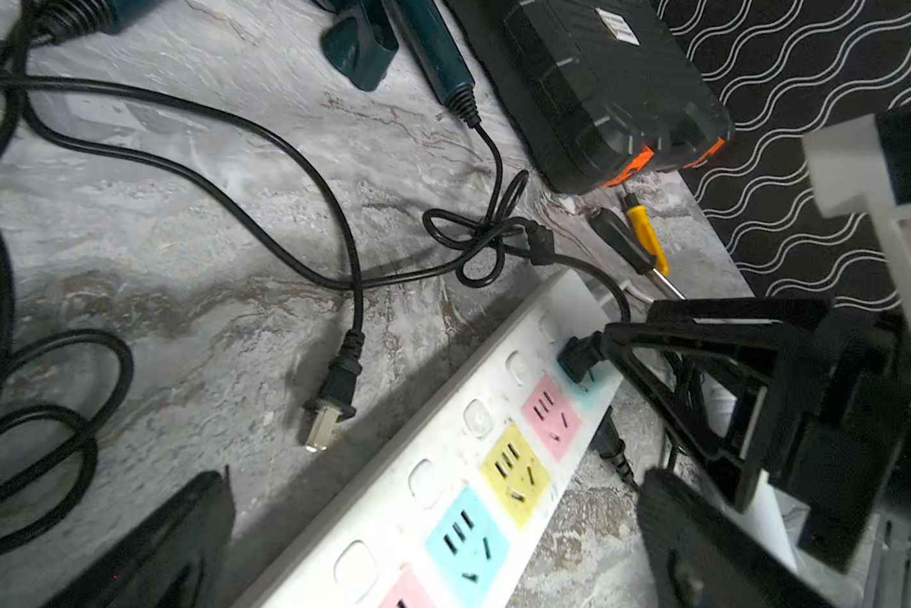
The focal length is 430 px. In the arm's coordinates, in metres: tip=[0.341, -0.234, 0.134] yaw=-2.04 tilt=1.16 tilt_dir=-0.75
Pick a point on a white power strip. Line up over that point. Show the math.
White power strip: pixel (393, 583)
Where the gripper would land: (296, 530)
Error right in the picture: about 0.036 m
Error up in the picture: about -0.016 m
Picture right, in the arm's axes = (cos(yaw), sin(yaw)) = (cos(-2.04), sin(-2.04)) = (-0.452, -0.892)
Picture up, in the arm's axes = (-sin(yaw), cos(yaw)) = (0.892, -0.452)
Move = error right * picture right + error up * picture up = 0.036 * (-0.452, -0.892) + (-0.016) * (0.892, -0.452) = (-0.031, -0.025) m
Goal = tip + move = (0.341, -0.234) + (-0.031, -0.025) = (0.310, -0.259) m
Length of the move = sqrt((-0.031)^2 + (-0.025)^2) = 0.040 m
Lined up before the move (within 0.02 m)? 0.040 >= 0.02, so no
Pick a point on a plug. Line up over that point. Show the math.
Plug: pixel (333, 408)
Where the gripper would land: (296, 530)
Error right in the picture: about 0.006 m
Error up in the picture: about 0.043 m
Picture right, in the arm's axes = (cos(yaw), sin(yaw)) = (cos(-2.04), sin(-2.04)) = (-0.452, -0.892)
Picture up, in the arm's axes = (-sin(yaw), cos(yaw)) = (0.892, -0.452)
Move = error right * picture right + error up * picture up = 0.006 * (-0.452, -0.892) + 0.043 * (0.892, -0.452) = (0.036, -0.025) m
Goal = tip + move = (0.341, -0.234) + (0.036, -0.025) = (0.377, -0.259) m
Length of the move = sqrt(0.036^2 + (-0.025)^2) = 0.044 m
Lined up before the move (within 0.02 m)? 0.044 >= 0.02, so no
